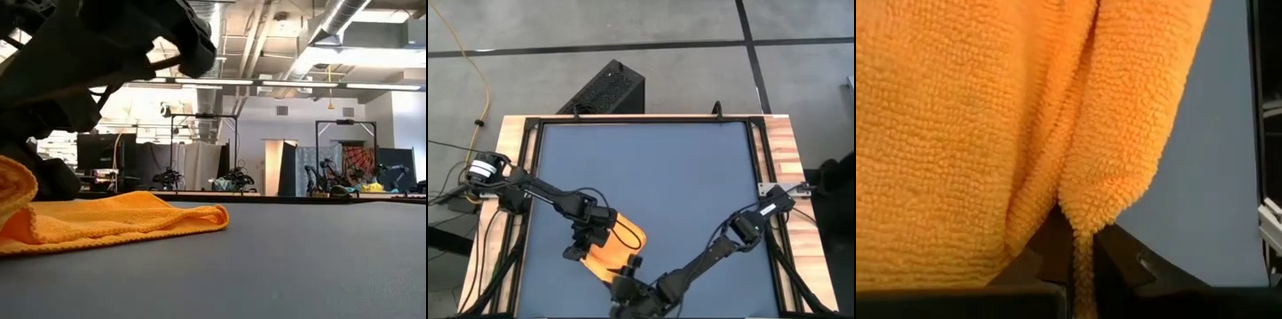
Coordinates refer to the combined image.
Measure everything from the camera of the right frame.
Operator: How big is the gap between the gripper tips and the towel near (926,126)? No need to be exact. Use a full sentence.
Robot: The towel near (926,126) lies roughly 6 cm from the fingertips.
